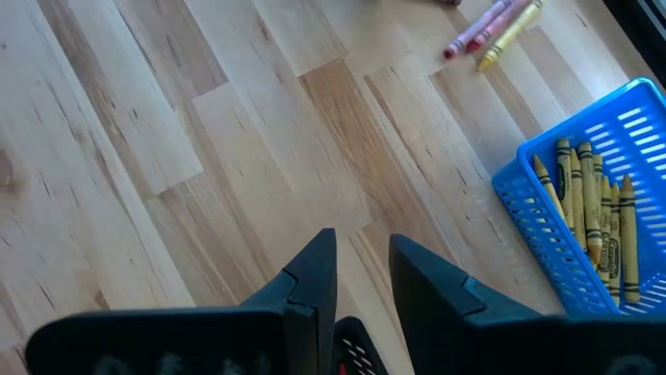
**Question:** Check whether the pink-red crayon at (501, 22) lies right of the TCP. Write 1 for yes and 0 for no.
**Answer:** 1

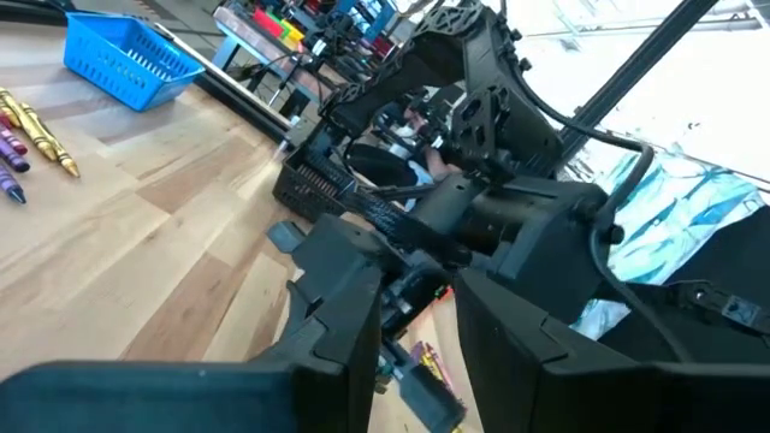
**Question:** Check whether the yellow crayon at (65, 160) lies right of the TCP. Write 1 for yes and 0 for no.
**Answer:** 0

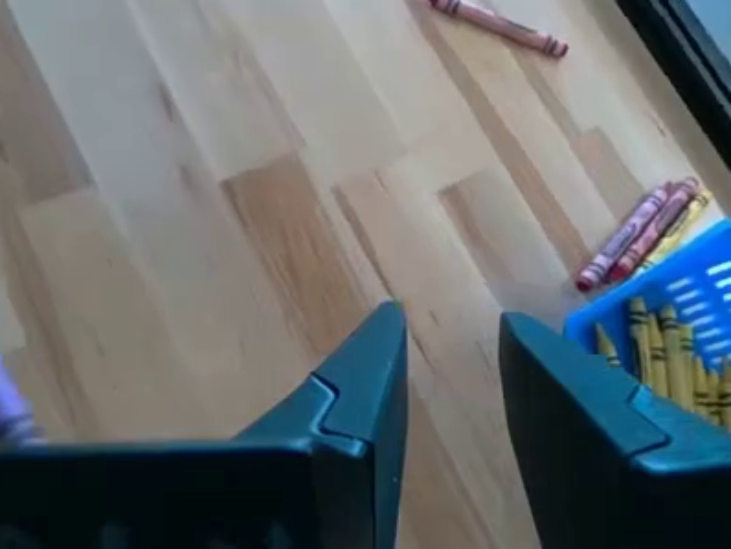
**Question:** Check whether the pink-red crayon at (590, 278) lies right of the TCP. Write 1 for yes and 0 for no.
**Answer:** 1

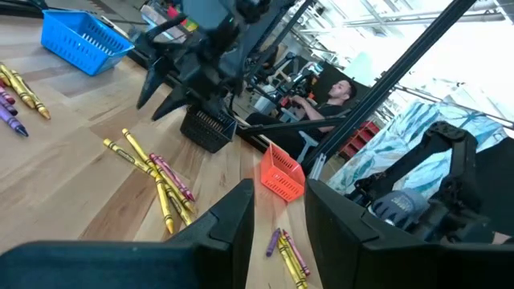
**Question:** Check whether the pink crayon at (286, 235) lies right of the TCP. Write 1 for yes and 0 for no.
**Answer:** 1

